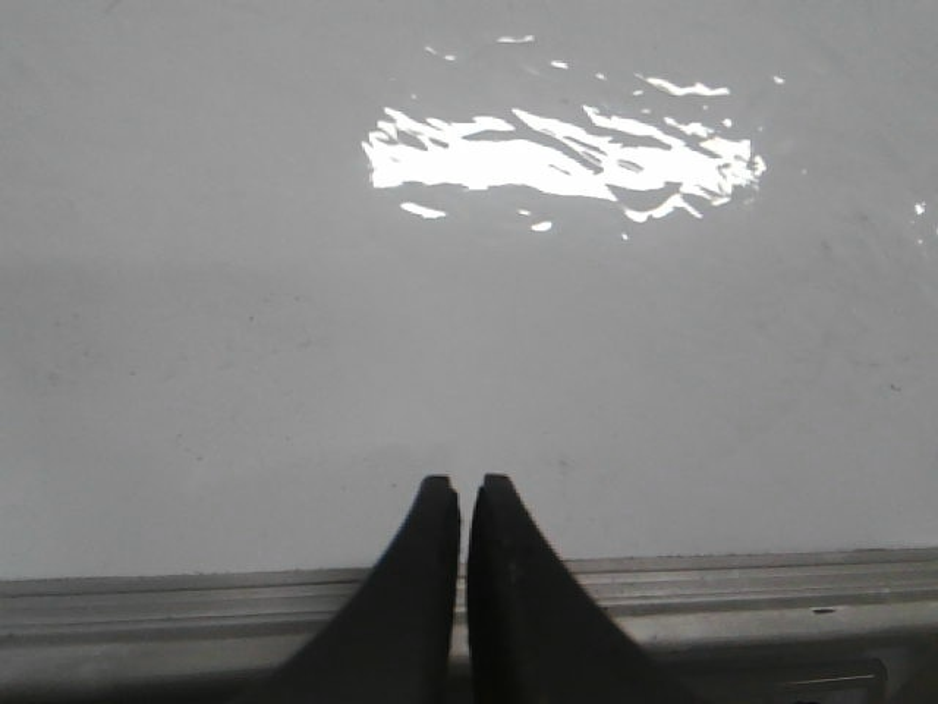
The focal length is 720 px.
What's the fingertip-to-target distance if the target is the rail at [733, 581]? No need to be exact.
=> Distance from the claw tips to the rail at [733, 581] is estimated at 8 centimeters.
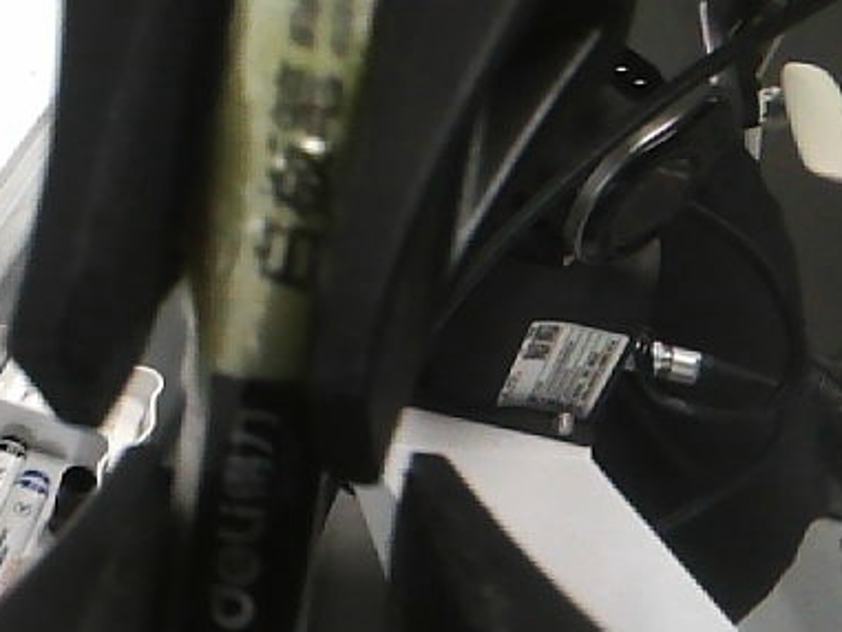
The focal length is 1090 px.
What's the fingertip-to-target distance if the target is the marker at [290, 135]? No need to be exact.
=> Distance from the claw tips to the marker at [290, 135] is estimated at 5 centimeters.
